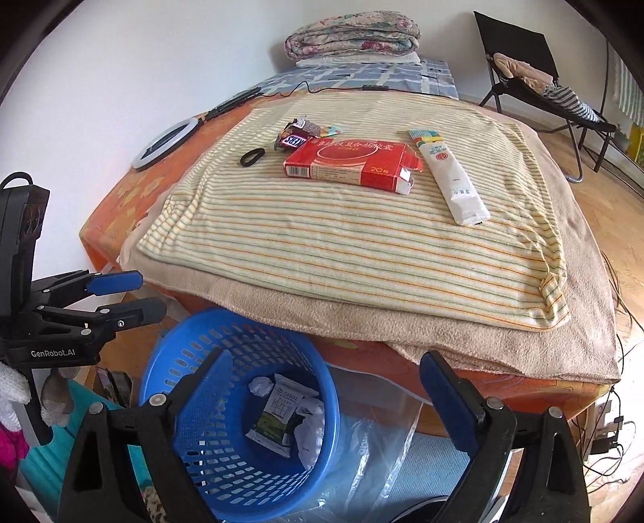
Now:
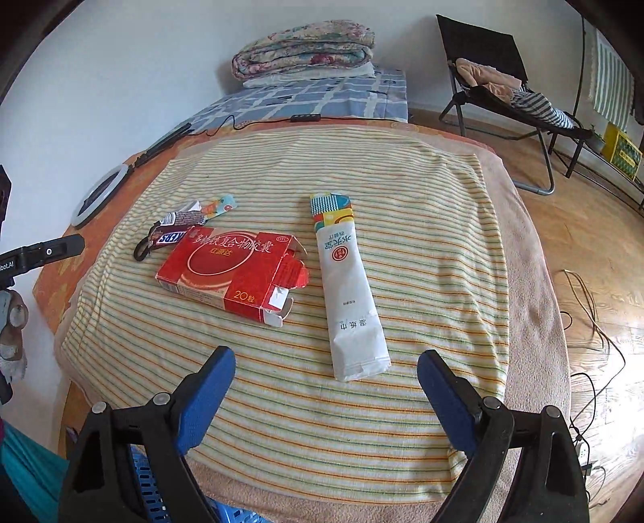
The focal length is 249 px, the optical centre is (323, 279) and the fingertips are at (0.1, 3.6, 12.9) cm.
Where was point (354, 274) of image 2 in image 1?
[455, 166]
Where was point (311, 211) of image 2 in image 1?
[410, 136]
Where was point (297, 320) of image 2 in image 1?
[418, 191]
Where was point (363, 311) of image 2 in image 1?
[466, 185]
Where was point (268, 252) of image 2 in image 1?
[390, 149]
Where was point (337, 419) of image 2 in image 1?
[462, 251]
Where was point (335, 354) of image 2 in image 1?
[453, 207]
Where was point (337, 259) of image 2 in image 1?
[441, 159]
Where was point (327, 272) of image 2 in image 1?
[434, 165]
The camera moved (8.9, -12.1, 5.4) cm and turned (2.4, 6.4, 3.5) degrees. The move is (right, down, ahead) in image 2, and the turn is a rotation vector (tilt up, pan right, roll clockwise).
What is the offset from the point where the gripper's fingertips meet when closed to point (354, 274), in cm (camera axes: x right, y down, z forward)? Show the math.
Match in image 1: (455, 166)
Lens distortion: too large to triangulate
Depth ≈ 19.4 cm
Right of the camera = (x - centre x) · depth / focal length = (354 - 323) · 19.4 / 249 = 2.4 cm
Down from the camera = (y - centre y) · depth / focal length = (274 - 279) · 19.4 / 249 = -0.4 cm
From the fingertips = (right, down, depth) - fingertips = (2.4, -0.4, 19.4) - (0.1, 3.6, 12.9) = (2.3, -4.0, 6.5) cm
Would closing now pinch that exact spot? no
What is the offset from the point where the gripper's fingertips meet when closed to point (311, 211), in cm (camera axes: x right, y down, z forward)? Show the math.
Match in image 1: (410, 136)
Lens distortion: too large to triangulate
Depth ≈ 25.5 cm
Right of the camera ≈ -1.3 cm
Down from the camera ≈ -7.2 cm
From the fingertips = (right, down, depth) - fingertips = (-1.3, -7.2, 25.5) - (0.1, 3.6, 12.9) = (-1.4, -10.8, 12.6) cm
Would closing now pinch that exact spot? no
